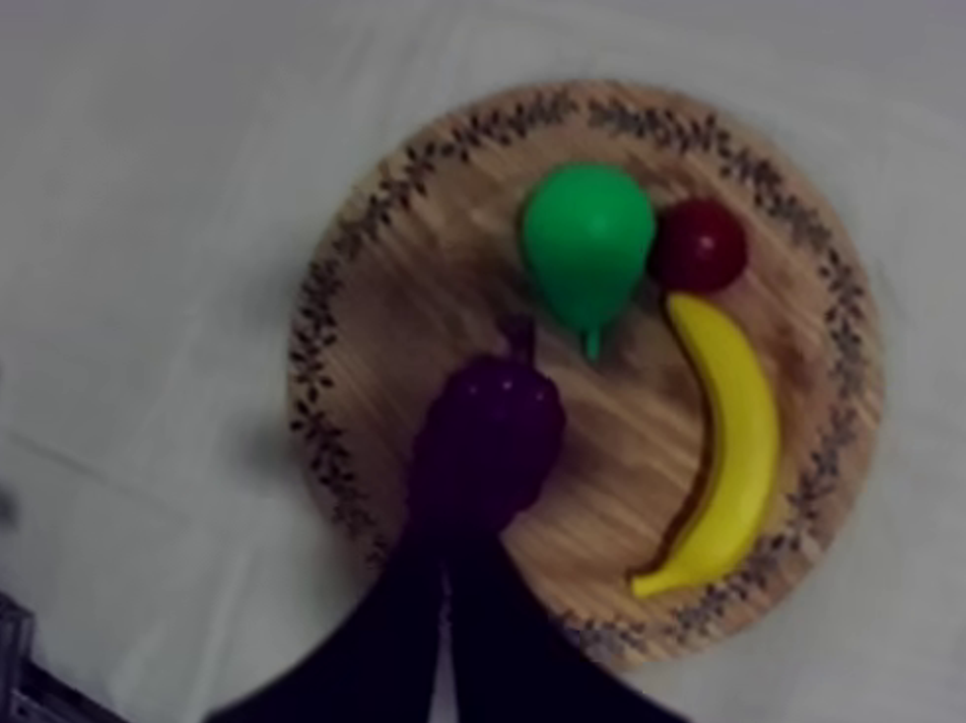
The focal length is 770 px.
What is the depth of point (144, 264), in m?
0.420
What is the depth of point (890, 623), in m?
0.347
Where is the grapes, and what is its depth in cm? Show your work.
Location: (483, 438)
Endpoints: (427, 410), (551, 472)
Span in the image = sqrt((551 - 427)**2 + (472 - 410)**2) = 139 px
Physical span ~ 6.3 cm
Depth = focal length * physical span / span in the image = 770 * 6.3 / 139 = 34.9 cm
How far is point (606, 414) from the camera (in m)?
0.376
